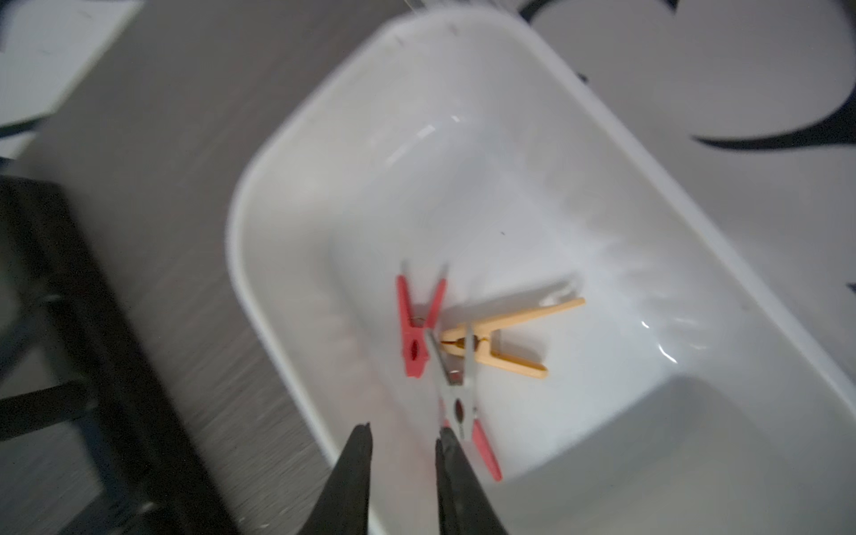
**Lining up with the white bin at (233, 241) — what's the left/right and up/down move for the gripper? Answer in cm. Reply in plain English.**
The end effector points straight at the white bin at (233, 241) after shifting 8.7 cm to the left and 3.5 cm up.

**Is the red clothespin at (414, 333) less than 20 cm from the gripper's fingertips? Yes or no?**
yes

**From the camera, how far is the white bin at (233, 241)? Answer in cm. Reply in plain English.**
The white bin at (233, 241) sits 14.4 cm from the camera.

